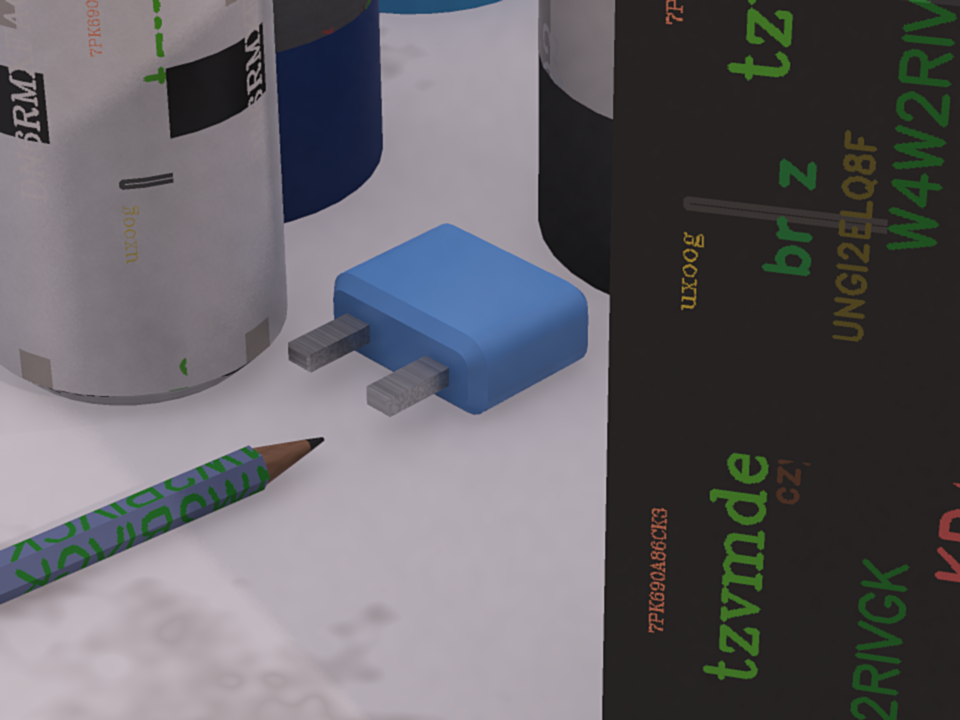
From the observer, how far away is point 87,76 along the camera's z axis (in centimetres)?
51.3

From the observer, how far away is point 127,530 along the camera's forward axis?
0.512 m

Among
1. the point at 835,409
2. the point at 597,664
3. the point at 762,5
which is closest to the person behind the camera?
the point at 762,5

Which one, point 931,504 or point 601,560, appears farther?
point 601,560

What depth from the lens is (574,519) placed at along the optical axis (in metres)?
0.524

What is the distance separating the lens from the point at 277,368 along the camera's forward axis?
0.568 m

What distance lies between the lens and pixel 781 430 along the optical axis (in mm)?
374

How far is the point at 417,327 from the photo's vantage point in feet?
1.809

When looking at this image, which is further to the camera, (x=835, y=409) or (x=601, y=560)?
(x=601, y=560)

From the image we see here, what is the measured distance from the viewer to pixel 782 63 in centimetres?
34.7

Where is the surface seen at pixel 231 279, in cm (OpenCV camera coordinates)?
(-4.6, -1.5, 54.6)

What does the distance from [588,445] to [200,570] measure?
79mm

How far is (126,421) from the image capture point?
55.3cm

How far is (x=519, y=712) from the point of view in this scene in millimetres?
478

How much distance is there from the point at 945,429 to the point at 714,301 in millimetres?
33

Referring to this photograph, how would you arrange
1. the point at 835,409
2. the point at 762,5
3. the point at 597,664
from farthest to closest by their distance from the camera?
the point at 597,664, the point at 835,409, the point at 762,5

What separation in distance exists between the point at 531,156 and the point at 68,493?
0.510 ft

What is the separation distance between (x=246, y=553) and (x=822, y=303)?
180mm

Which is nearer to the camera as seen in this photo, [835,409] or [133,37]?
[835,409]

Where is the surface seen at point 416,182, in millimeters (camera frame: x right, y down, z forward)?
(-14, -38, 632)

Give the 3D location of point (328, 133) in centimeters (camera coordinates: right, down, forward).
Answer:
(-3.2, -4.8, 61.4)

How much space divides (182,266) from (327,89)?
0.084 m

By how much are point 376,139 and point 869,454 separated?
0.279 m
